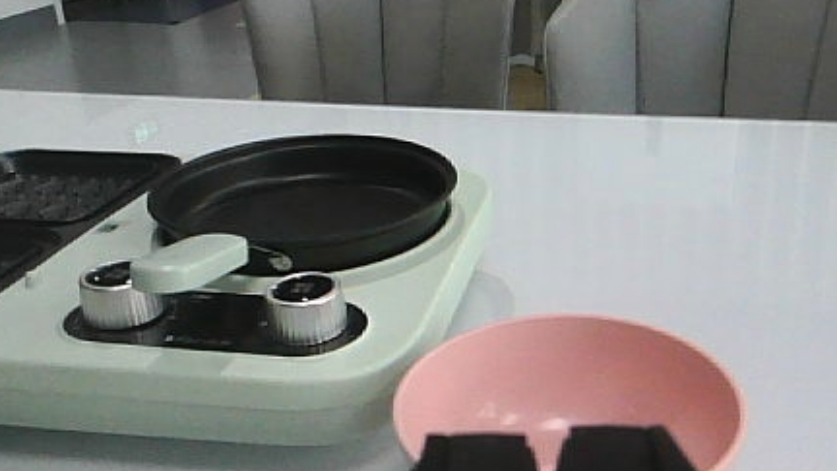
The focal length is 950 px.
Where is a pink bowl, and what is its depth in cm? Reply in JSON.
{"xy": [533, 376], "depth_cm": 41.4}
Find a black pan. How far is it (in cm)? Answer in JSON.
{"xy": [318, 202], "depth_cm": 55.8}
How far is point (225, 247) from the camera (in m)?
0.408
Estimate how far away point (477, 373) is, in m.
0.402
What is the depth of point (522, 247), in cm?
63.1
